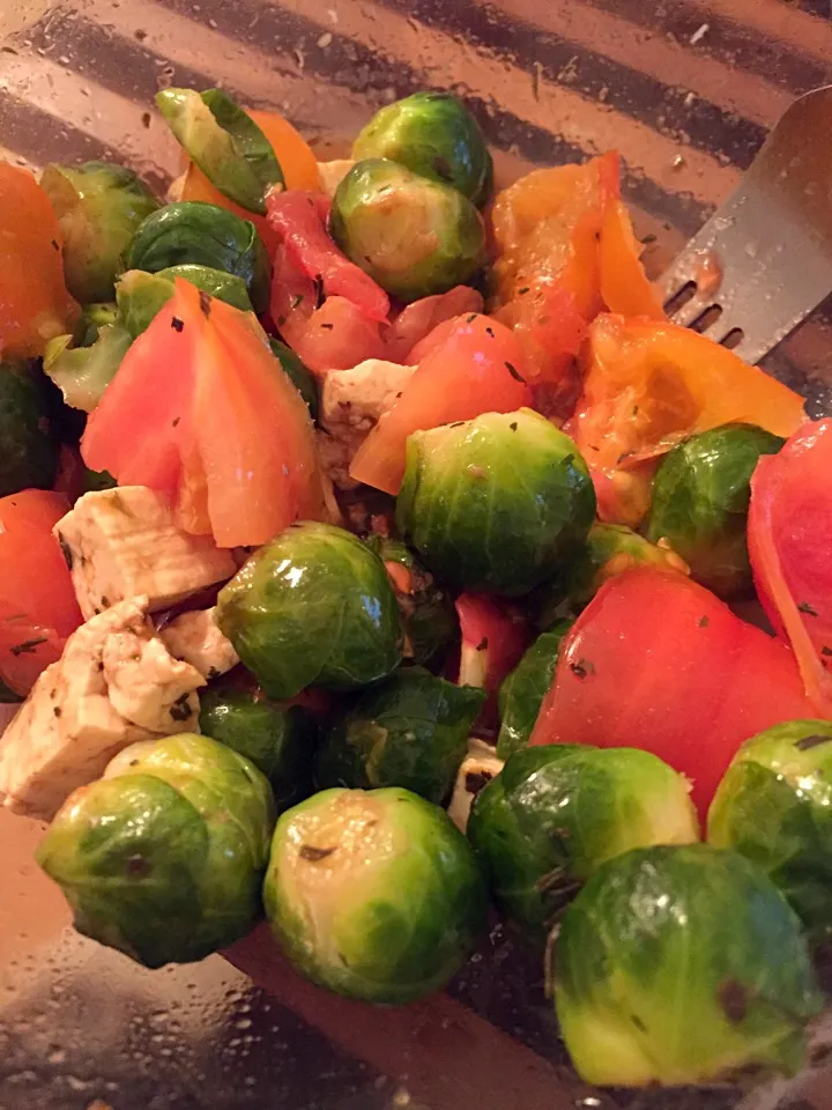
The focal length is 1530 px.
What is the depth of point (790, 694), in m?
0.221
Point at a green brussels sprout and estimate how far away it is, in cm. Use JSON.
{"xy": [682, 971], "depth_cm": 18.0}
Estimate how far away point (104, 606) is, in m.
0.238
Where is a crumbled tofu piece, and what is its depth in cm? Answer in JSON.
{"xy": [134, 550], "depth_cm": 23.4}
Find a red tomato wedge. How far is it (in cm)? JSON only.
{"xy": [669, 676], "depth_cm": 21.9}
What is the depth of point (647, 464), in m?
0.259
